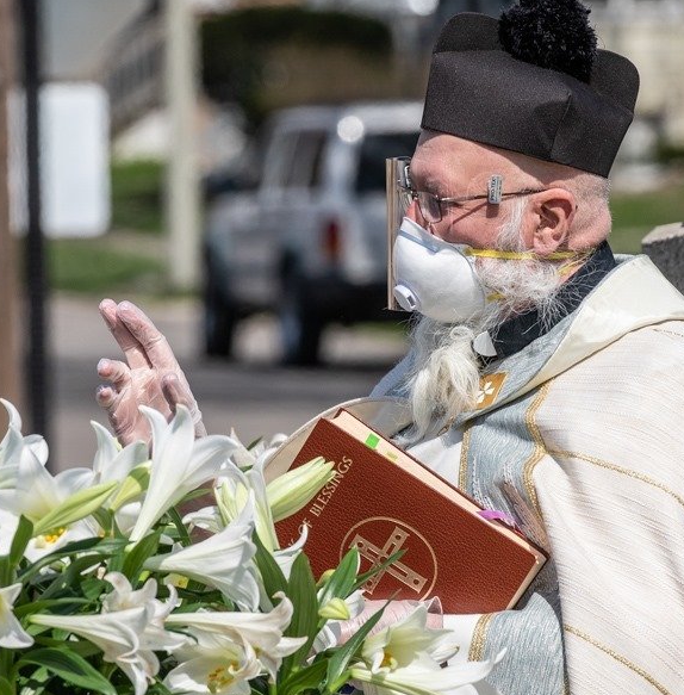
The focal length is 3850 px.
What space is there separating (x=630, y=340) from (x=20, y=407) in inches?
328

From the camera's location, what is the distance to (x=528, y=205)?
547 centimetres

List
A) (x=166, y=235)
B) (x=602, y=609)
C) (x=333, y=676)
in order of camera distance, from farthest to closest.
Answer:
1. (x=166, y=235)
2. (x=602, y=609)
3. (x=333, y=676)

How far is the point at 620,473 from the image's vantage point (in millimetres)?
5033

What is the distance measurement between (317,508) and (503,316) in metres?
0.53

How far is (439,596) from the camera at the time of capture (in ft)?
17.0

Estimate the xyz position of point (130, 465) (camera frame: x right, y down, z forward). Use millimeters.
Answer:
(-223, 125, 4064)

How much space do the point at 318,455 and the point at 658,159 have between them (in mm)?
53487

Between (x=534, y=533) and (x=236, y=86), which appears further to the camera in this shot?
(x=236, y=86)

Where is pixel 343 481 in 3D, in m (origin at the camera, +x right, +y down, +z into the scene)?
(0.00, 0.18, 5.15)

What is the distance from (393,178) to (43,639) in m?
1.99

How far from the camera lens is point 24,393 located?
17.0 m

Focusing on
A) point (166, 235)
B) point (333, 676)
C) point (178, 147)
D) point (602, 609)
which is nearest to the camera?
point (333, 676)

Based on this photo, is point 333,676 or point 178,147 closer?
point 333,676

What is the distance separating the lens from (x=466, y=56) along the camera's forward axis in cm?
567

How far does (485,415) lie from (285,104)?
57.7m

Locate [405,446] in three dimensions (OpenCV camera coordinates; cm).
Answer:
(9, 15, 569)

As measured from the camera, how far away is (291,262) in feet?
108

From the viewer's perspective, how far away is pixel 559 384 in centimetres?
533

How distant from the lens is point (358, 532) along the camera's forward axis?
16.9ft

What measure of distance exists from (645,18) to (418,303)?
58636 mm

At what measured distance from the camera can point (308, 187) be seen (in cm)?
3300
